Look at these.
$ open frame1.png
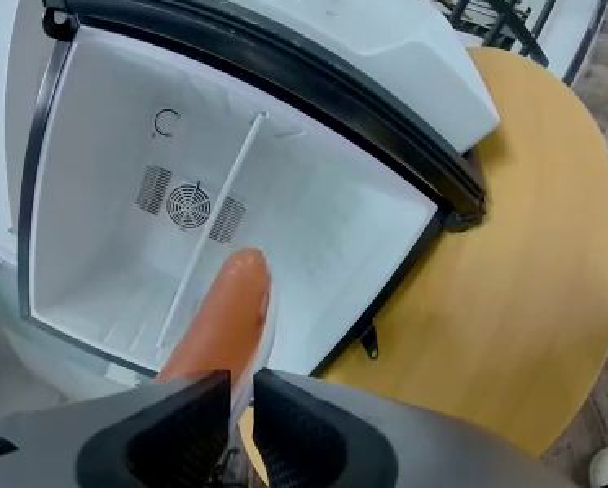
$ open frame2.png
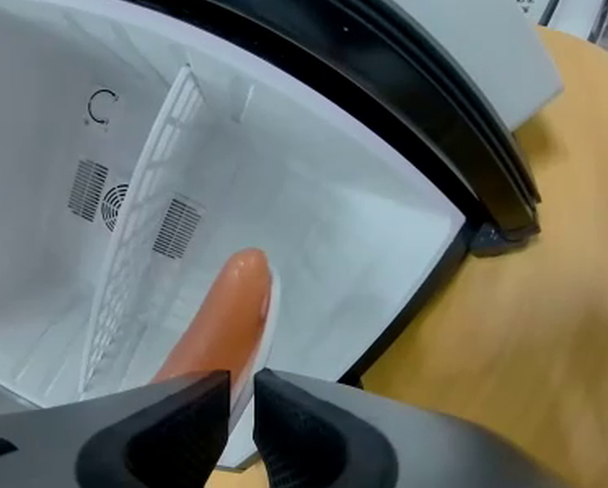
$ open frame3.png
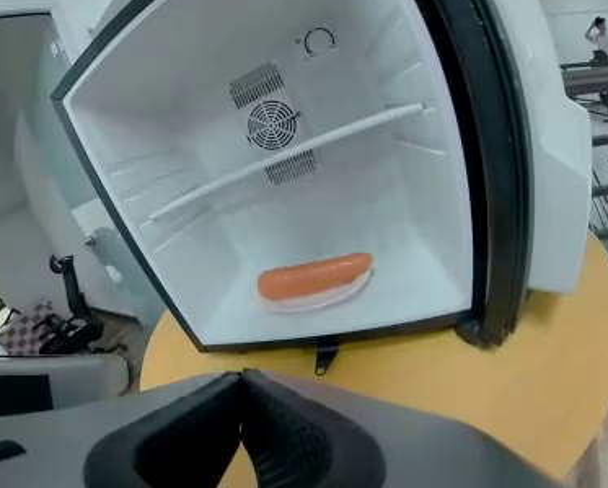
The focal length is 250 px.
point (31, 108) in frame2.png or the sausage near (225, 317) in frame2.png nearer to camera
the sausage near (225, 317) in frame2.png
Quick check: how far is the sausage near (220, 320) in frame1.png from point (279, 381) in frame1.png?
2.0 in
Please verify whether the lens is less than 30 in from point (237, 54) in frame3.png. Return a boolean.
true
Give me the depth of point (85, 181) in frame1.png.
9.7 in
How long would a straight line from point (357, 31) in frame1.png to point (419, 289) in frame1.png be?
11.3 in
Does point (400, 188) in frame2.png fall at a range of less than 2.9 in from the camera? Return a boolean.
false
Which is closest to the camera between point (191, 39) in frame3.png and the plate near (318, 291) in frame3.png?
point (191, 39) in frame3.png
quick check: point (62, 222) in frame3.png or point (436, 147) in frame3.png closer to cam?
point (436, 147) in frame3.png
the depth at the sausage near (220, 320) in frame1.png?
4.9 in
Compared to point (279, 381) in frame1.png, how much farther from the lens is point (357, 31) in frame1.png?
3.0 in
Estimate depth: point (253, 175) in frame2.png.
12.9 in
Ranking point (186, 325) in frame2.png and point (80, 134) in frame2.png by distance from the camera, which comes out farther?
point (186, 325) in frame2.png
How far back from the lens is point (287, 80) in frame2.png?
4.6 in
